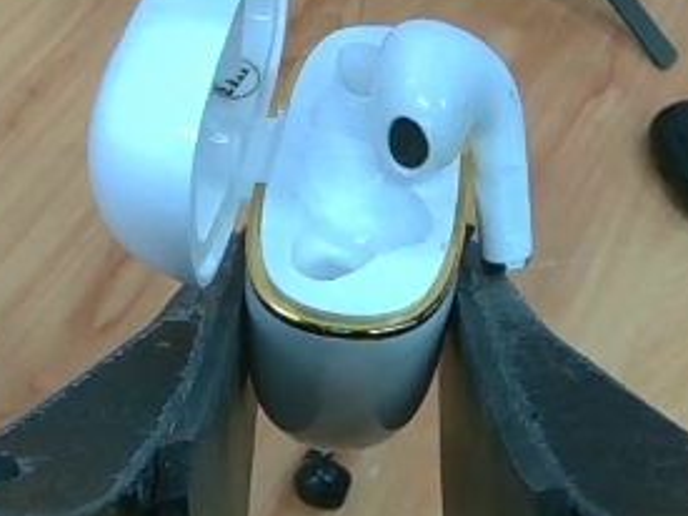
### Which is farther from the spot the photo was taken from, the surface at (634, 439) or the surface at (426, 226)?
the surface at (426, 226)

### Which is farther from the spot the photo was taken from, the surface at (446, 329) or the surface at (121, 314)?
the surface at (121, 314)

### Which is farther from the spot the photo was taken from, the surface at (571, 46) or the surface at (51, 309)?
the surface at (571, 46)

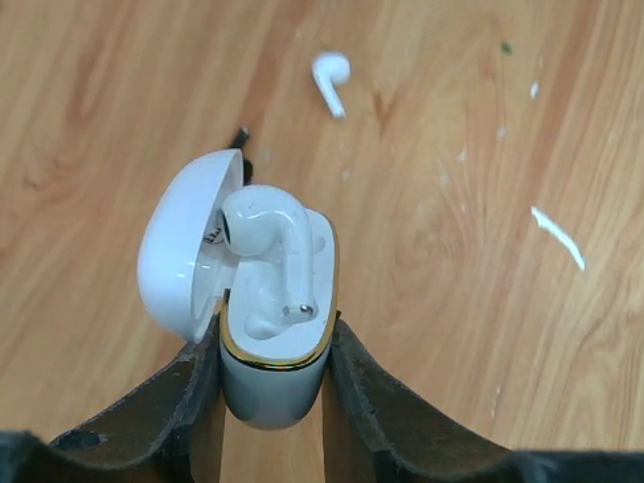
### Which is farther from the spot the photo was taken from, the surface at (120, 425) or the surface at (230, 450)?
the surface at (230, 450)

